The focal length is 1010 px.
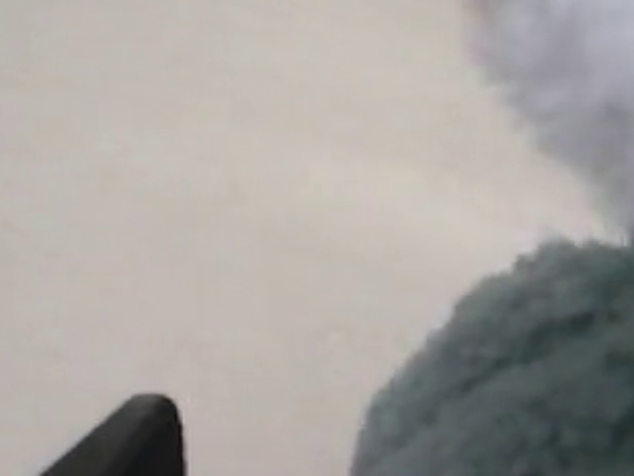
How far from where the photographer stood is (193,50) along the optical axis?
12.43 inches

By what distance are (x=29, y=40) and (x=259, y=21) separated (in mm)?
102

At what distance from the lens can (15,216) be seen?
35.3cm

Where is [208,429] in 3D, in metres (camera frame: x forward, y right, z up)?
(0.294, -0.031, -0.055)

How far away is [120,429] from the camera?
105 millimetres

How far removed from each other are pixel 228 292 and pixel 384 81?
0.251 feet

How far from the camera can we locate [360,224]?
27.4 centimetres

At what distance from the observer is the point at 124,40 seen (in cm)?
33.4

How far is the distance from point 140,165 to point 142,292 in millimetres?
41

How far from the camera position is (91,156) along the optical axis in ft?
1.101

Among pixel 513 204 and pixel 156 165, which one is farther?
pixel 156 165

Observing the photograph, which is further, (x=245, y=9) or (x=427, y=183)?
(x=245, y=9)

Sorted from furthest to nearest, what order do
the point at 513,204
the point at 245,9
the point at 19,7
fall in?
the point at 19,7
the point at 245,9
the point at 513,204

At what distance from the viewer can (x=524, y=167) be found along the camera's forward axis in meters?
0.249

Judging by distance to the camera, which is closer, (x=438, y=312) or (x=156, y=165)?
(x=438, y=312)

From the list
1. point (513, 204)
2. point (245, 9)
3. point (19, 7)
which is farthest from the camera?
point (19, 7)

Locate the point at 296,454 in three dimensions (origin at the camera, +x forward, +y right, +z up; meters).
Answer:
(0.276, -0.005, -0.059)

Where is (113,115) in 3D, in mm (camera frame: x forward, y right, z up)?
(332, -66, 40)

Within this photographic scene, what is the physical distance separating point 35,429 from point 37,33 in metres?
0.136

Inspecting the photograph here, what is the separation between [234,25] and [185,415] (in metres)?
0.118

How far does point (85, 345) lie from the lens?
12.85 inches

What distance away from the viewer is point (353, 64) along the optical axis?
0.923 ft
